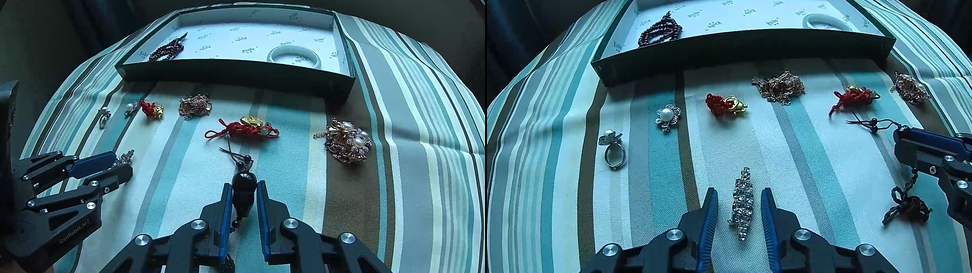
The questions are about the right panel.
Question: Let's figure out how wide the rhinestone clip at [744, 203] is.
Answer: Around 0.012 meters

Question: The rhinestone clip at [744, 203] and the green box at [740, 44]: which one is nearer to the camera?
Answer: The rhinestone clip

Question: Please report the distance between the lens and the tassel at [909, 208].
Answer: Around 0.115 meters

